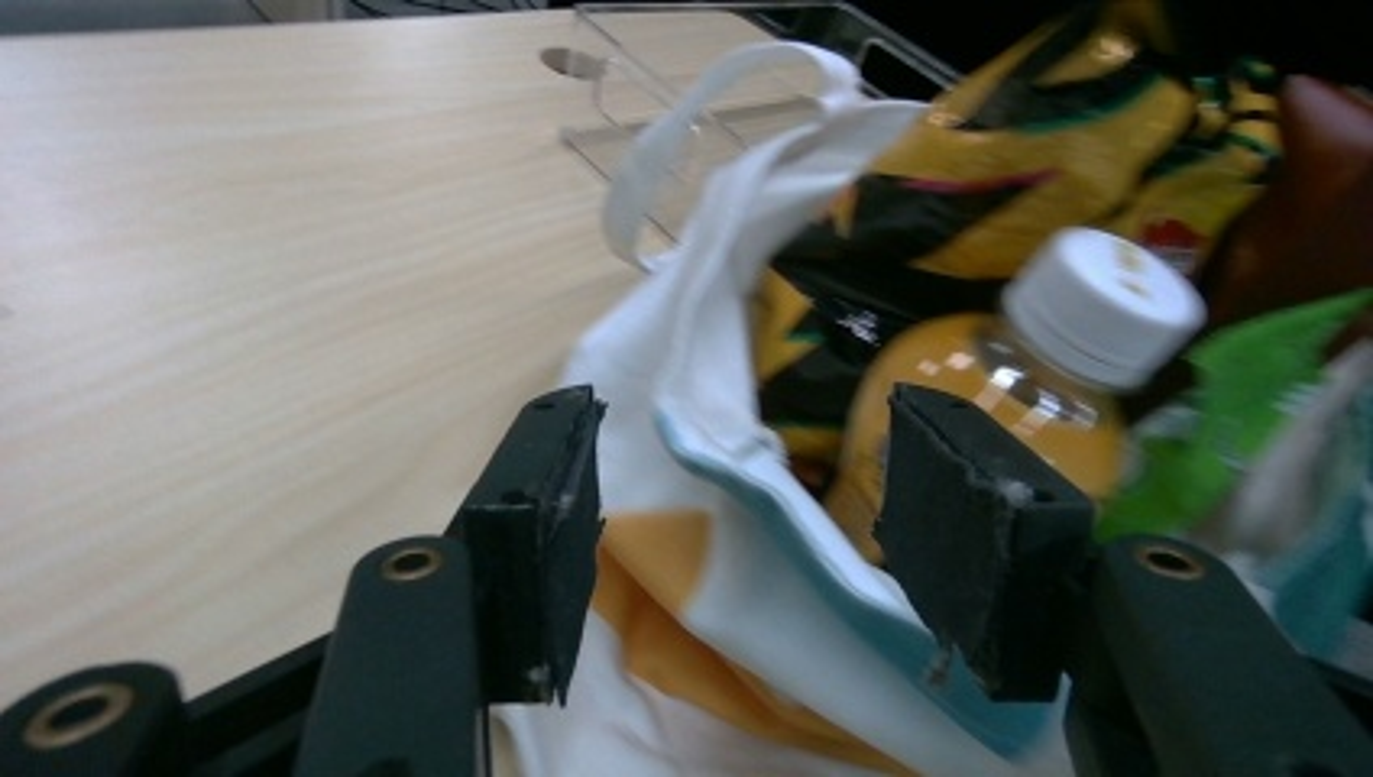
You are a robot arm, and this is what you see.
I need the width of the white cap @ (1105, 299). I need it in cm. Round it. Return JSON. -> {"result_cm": 3}
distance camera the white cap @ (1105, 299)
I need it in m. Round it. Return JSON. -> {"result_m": 0.13}
